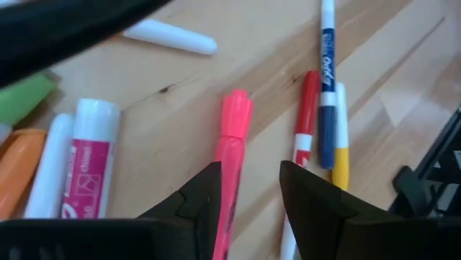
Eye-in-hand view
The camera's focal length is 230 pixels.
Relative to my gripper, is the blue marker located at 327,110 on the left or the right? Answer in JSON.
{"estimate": "right"}
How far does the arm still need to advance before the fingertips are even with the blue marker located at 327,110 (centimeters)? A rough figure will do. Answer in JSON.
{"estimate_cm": 7}
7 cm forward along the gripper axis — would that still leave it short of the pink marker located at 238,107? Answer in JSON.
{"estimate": false}
